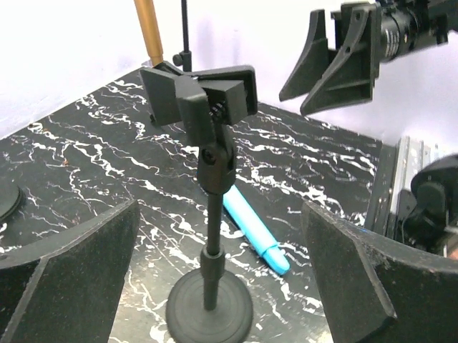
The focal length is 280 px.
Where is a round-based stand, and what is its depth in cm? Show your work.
Position in the image: (193, 324)
Endpoints: (167, 306), (252, 306)
Size in the image = 252 - 167 = 85 px
Actual size ≈ 10.9 cm
Distance from the camera = focal length * actual size / size in the image = 280 * 10.9 / 85 = 35.9 cm
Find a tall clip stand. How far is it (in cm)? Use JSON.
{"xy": [209, 310], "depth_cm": 34.8}
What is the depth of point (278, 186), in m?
0.52
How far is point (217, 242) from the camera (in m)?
0.24
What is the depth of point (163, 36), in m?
0.80
